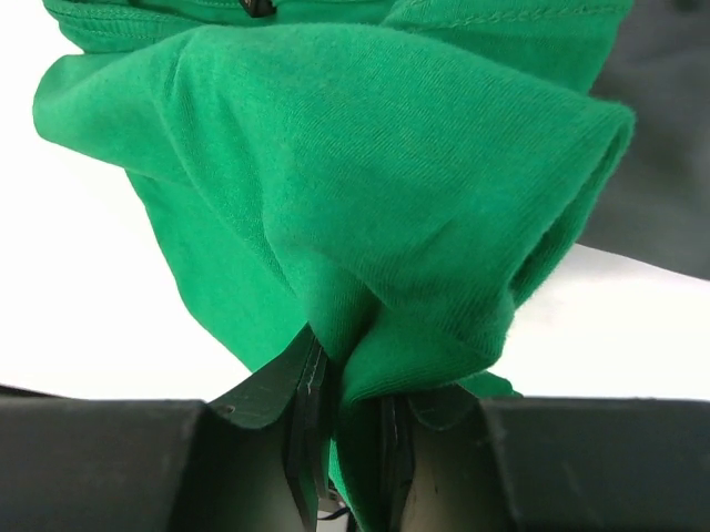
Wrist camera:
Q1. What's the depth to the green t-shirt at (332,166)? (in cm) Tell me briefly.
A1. Along the camera's viewing axis, the green t-shirt at (332,166) is 8.6 cm out.

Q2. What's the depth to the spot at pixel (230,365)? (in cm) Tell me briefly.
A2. Along the camera's viewing axis, the spot at pixel (230,365) is 34.3 cm out.

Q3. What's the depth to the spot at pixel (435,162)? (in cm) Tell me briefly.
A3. Along the camera's viewing axis, the spot at pixel (435,162) is 7.9 cm out.

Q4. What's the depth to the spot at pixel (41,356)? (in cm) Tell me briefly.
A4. Along the camera's viewing axis, the spot at pixel (41,356) is 38.5 cm out.

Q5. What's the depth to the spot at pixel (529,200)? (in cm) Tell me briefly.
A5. Along the camera's viewing axis, the spot at pixel (529,200) is 7.3 cm out.

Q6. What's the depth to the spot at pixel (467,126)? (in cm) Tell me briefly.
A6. Along the camera's viewing axis, the spot at pixel (467,126) is 7.8 cm out.

